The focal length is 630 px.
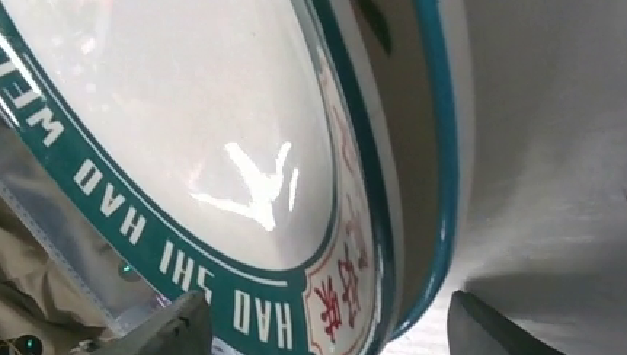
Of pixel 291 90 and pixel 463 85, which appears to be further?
pixel 291 90

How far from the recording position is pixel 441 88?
84 millimetres

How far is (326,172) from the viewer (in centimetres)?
12.8

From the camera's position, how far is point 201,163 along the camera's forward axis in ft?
0.578

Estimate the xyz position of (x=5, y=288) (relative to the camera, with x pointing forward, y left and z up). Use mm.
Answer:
(1039, 518, -186)

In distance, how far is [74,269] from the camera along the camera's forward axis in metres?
0.684

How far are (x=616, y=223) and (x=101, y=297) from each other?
2.191 ft

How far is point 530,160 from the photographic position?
4.10 inches

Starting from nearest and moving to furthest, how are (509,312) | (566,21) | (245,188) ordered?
(566,21) → (509,312) → (245,188)

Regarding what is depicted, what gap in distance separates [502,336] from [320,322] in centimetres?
5.2

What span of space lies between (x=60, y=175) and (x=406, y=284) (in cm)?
16.7

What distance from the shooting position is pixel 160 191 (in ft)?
0.670

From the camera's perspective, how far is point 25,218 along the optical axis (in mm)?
700

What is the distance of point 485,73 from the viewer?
101 mm

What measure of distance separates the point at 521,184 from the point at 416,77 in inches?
1.45

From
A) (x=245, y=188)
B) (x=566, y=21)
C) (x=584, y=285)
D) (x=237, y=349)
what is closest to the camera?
(x=566, y=21)

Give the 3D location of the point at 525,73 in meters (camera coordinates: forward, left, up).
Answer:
(0.095, -0.032, 0.016)

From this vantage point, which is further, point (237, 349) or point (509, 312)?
point (237, 349)

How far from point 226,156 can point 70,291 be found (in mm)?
976

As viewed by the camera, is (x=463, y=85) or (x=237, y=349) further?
(x=237, y=349)

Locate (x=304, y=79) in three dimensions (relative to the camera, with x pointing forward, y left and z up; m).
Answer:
(0.119, 0.002, 0.018)

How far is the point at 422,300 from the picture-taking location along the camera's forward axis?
114 millimetres

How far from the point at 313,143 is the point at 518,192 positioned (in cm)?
4.2
